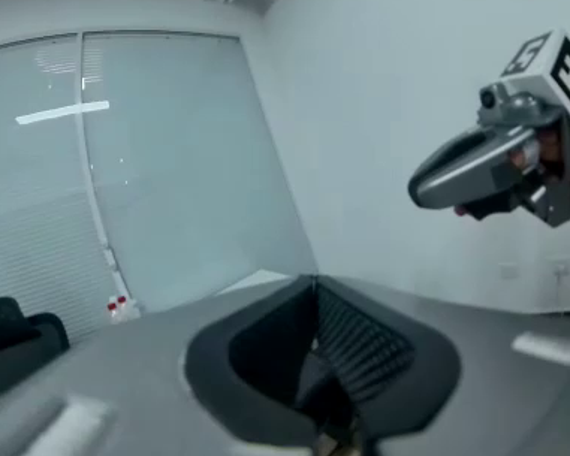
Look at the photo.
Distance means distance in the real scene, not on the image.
Query: What distance is there between the spot at (151, 225) and the spot at (376, 14)? A rough figure will do.
Result: About 1655 millimeters
Query: What's the distance from my viewpoint to the spot at (376, 14)? A rough figure will do.
Result: About 771 millimeters
Query: Give an estimate of the distance between the spot at (177, 154) and the spot at (247, 204). A rough figure will do.
Result: About 513 millimeters
Query: From this vantage point, how far off is the spot at (151, 225)? A rough figure will do.
Result: About 1139 millimeters
